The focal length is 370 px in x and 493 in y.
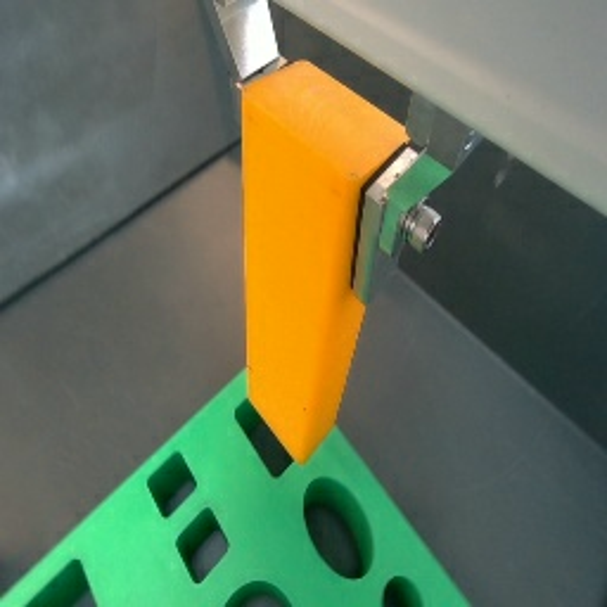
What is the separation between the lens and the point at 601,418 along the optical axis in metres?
0.324

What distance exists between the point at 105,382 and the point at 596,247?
1.414ft

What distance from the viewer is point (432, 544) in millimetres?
290

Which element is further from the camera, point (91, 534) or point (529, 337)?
point (529, 337)

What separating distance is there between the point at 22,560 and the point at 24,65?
1.194 feet

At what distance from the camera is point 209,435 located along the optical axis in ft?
0.902

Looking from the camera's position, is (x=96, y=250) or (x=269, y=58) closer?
(x=269, y=58)

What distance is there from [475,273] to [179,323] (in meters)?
0.299

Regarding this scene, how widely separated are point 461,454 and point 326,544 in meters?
0.134

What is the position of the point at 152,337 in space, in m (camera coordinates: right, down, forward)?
(-0.144, 0.026, 0.369)

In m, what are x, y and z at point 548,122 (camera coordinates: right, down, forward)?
(0.043, -0.023, 0.063)

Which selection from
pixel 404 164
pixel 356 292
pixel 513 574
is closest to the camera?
pixel 404 164

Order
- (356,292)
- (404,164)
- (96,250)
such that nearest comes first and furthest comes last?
1. (404,164)
2. (356,292)
3. (96,250)

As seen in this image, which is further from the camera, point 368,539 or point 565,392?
point 565,392

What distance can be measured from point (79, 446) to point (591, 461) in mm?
449

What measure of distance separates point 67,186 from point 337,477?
14.68 inches

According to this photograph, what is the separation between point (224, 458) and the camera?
0.267 metres

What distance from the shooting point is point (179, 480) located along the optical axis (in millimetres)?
289

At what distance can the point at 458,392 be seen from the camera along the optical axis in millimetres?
352

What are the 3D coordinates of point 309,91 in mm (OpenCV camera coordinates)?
(4, -52, 121)

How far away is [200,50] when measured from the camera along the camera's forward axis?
0.489 m

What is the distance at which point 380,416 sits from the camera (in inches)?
13.32

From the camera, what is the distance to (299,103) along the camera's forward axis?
0.117m
